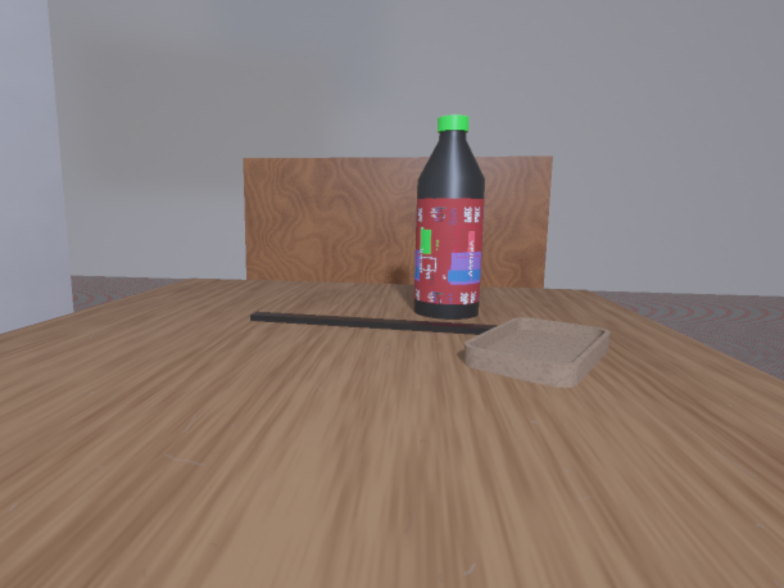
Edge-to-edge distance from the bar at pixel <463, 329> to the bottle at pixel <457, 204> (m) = 0.037
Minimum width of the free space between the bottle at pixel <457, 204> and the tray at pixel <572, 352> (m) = 0.060
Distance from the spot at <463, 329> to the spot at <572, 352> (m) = 0.089
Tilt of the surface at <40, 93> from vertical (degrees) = 0
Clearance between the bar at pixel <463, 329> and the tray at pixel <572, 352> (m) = 0.006
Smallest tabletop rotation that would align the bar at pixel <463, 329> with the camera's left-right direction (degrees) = 8
